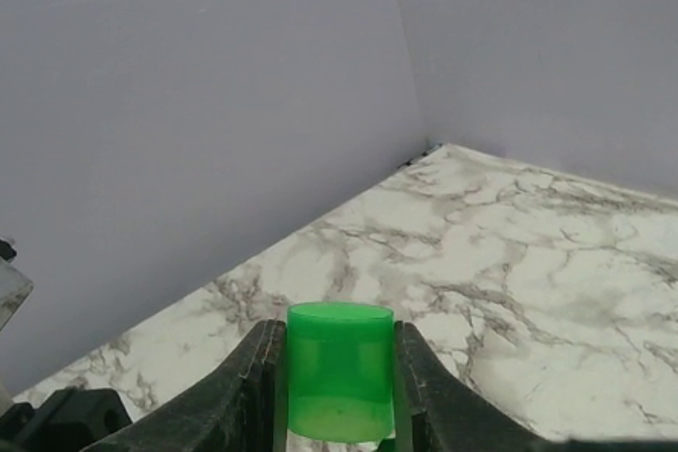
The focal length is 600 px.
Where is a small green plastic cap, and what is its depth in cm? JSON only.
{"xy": [339, 341], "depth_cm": 13.4}
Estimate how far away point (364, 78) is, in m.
0.76
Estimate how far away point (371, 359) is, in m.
0.14
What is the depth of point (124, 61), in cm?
59.1
